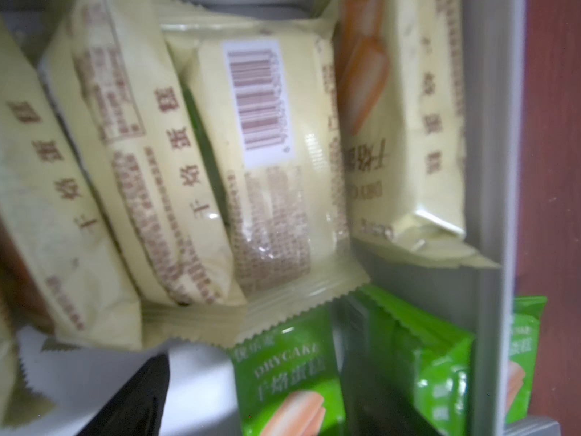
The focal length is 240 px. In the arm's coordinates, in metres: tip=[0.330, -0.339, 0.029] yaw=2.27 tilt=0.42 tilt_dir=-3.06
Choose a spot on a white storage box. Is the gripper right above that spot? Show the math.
White storage box: pixel (80, 377)
Going straight down, the gripper lands at: (259, 360)
Offset right in the image ≈ -0.066 m
Offset up in the image ≈ -0.004 m
Image right, in the arm's axes = (cos(yaw), sin(yaw)) = (cos(2.27), sin(2.27)) = (-0.644, 0.765)
Image up, in the arm's axes = (-sin(yaw), cos(yaw)) = (-0.765, -0.644)
Move = offset right · image right + offset up · image up = -0.066 · (-0.644, 0.765) + (-0.004) · (-0.765, -0.644) = (0.046, -0.048) m
Goal = tip + move = (0.330, -0.339) + (0.046, -0.048) = (0.376, -0.387) m
Length of the move = √(0.046² + (-0.048)²) = 0.066 m
Lined up (within 0.02 m)? 0.066 ≥ 0.02, so no
